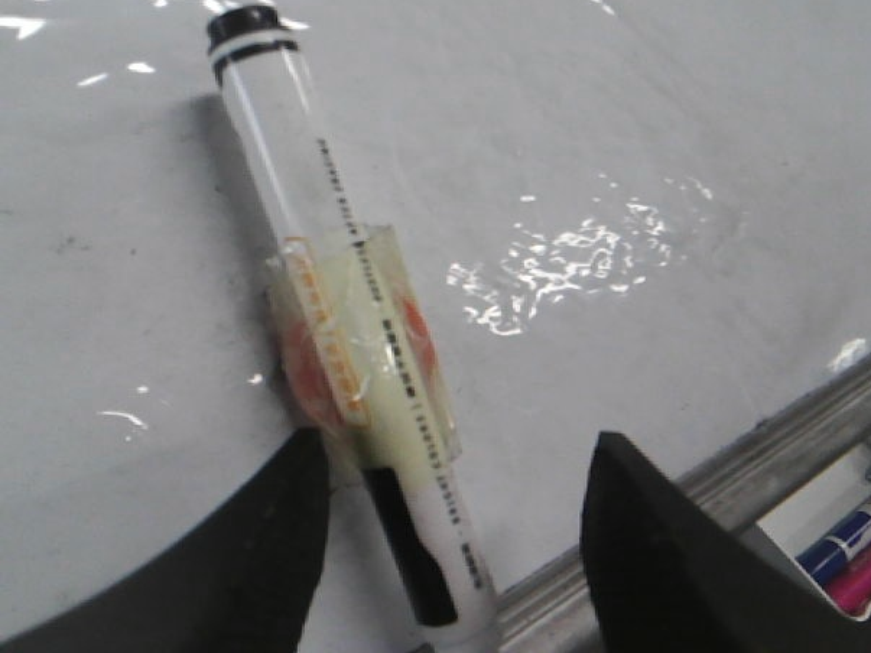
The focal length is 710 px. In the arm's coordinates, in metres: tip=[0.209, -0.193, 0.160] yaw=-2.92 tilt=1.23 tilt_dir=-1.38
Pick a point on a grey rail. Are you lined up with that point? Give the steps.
Grey rail: at (809, 415)
Going straight down, the gripper lands at: (443, 549)
Offset right in the image ≈ 0.115 m
Offset up in the image ≈ 0.073 m
Image right, in the arm's axes = (cos(yaw), sin(yaw)) = (cos(-2.92), sin(-2.92)) = (-0.976, -0.220)
Image up, in the arm's axes = (-sin(yaw), cos(yaw)) = (0.220, -0.976)
Move = offset right × image right + offset up × image up = 0.115 × (-0.976, -0.220) + 0.073 × (0.220, -0.976) = (-0.096, -0.097) m
Target = tip + move = (0.209, -0.193) + (-0.096, -0.097) = (0.113, -0.290) m
Distance to move = √((-0.096)² + (-0.097)²) = 0.136 m
Lined up (within 0.02 m)? 0.136 ≥ 0.02, so no
